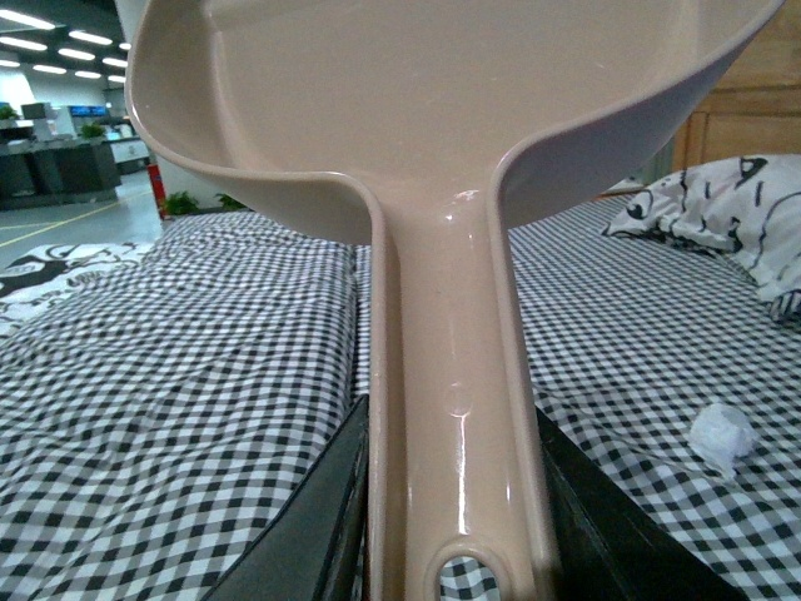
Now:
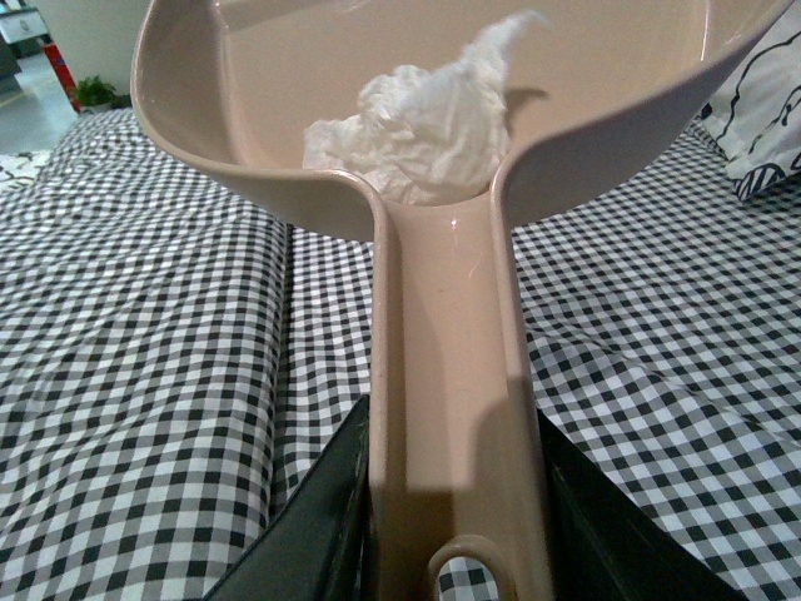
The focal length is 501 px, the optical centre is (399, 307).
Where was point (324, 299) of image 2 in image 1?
hidden
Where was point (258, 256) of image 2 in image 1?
[333, 330]
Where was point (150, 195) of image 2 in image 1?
[241, 278]
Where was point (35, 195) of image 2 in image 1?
[147, 270]
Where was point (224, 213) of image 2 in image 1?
[304, 296]
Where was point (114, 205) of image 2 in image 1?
[211, 283]
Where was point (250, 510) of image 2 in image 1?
hidden
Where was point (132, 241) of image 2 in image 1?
[226, 309]
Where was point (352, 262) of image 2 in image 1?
hidden
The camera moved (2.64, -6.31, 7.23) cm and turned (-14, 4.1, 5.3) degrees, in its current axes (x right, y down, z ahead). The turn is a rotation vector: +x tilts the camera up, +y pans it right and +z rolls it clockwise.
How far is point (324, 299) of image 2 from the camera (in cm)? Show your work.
Match in image 1: hidden, so can't triangulate
Depth by eye ≈ 63.3 cm
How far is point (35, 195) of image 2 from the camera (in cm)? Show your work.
Match in image 1: (147, 270)
Lens distortion: small
Corrected for the turn = (147, 270) rotated by (14, -4.1, -5.3) degrees = (79, 166)
Shift in x = 79 - 35 = 44 px
Pixels from centre = 79 - 399 = -320 px
Depth = (focal length * move right - pixels from centre * move ahead) / shift = (501 * 2.64 - (-320) * 7.23) / 44 = (1322.64 - (-2313.6)) / 44 = 3636.24 / 44 = 82.6 cm
